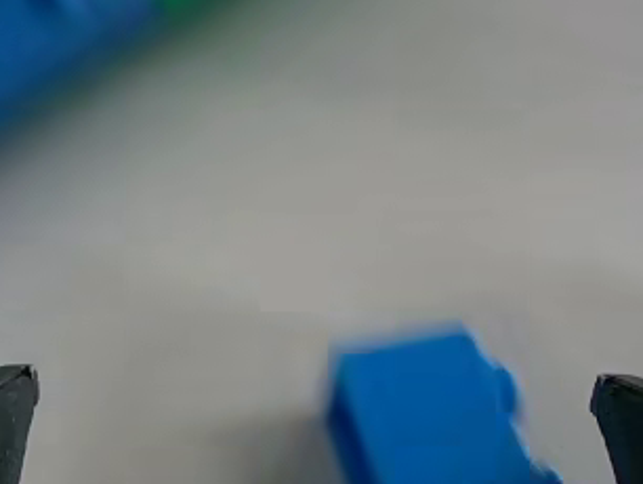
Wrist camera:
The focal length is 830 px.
Tell me the distance from the viewpoint to the spot at x=169, y=436. Round it.
Answer: 11 cm, roughly.
Which is the closer of the two, the spot at x=13, y=472 or the spot at x=206, y=421?
Answer: Going with the spot at x=13, y=472.
Is the distance from the camera to the spot at x=15, y=436 smaller than the distance from the camera to the spot at x=230, y=447? Reply YES or NO.
Answer: YES
Give the 3D distance separating the spot at x=15, y=436 and the spot at x=230, y=447. Round it.
Answer: About 3 cm, straight-line.
depth from camera for the spot at x=249, y=480
Round it.
Answer: It's about 11 cm away.
How far does the spot at x=259, y=451 lie from the point of view of this shot? Round it.
Answer: I'd estimate 11 cm.
